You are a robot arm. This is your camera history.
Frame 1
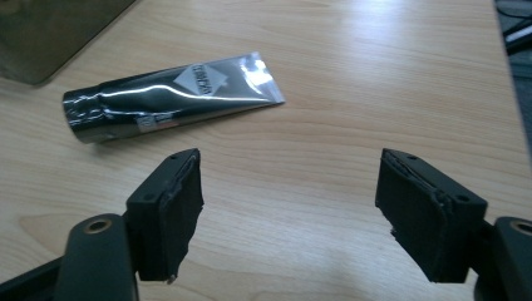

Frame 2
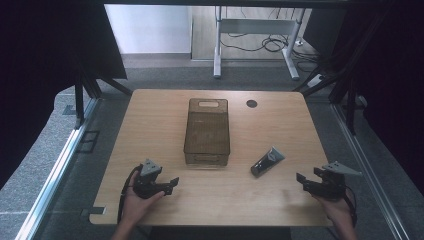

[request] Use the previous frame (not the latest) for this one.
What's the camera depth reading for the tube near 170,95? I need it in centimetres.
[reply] 19.0cm
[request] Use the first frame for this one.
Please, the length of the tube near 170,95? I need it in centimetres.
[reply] 14.7cm
